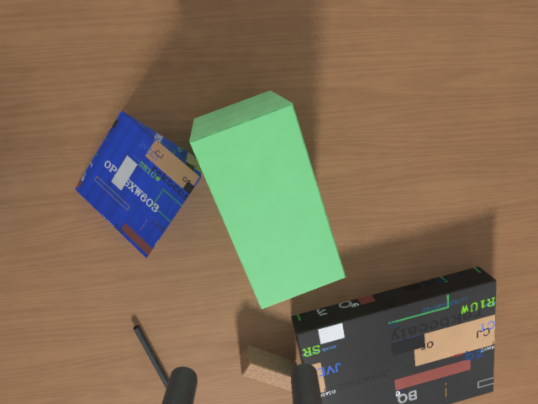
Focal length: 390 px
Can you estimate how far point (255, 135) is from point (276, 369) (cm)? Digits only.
22

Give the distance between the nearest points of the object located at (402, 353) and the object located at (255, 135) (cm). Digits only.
7

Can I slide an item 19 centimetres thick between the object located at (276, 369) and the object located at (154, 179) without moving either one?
no

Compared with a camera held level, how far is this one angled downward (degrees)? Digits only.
68

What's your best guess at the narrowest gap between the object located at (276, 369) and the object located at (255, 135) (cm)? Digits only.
9

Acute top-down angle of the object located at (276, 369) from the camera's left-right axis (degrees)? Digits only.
30

